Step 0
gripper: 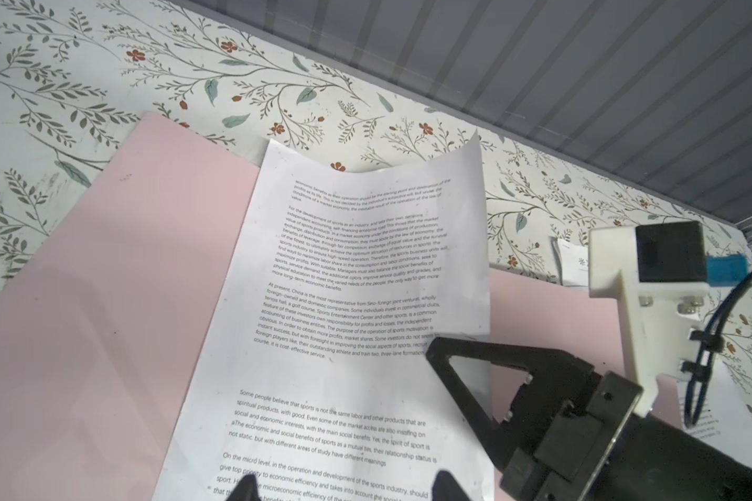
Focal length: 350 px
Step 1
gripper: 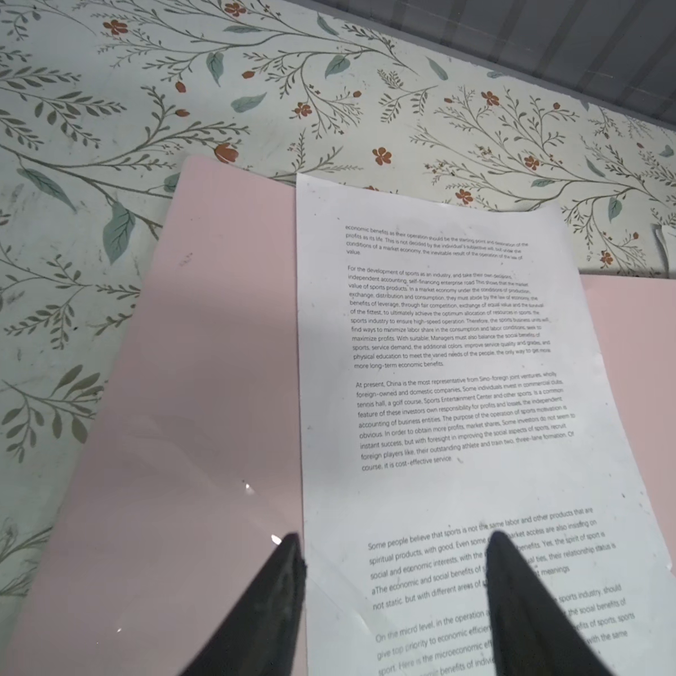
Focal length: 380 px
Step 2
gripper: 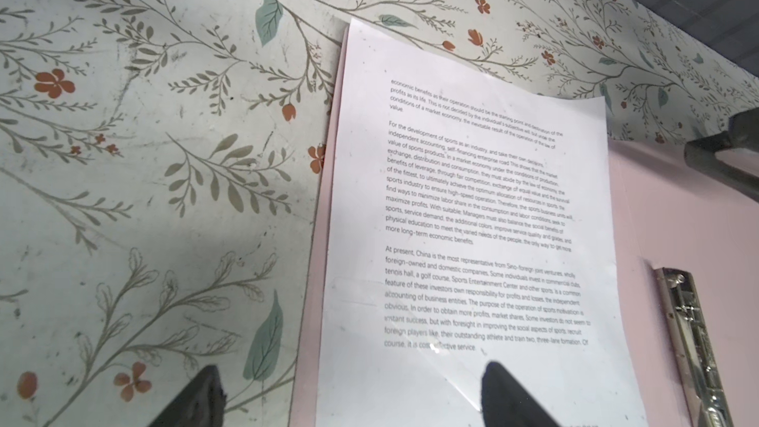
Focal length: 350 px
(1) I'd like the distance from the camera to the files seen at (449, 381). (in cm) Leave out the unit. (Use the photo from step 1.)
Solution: 25.0
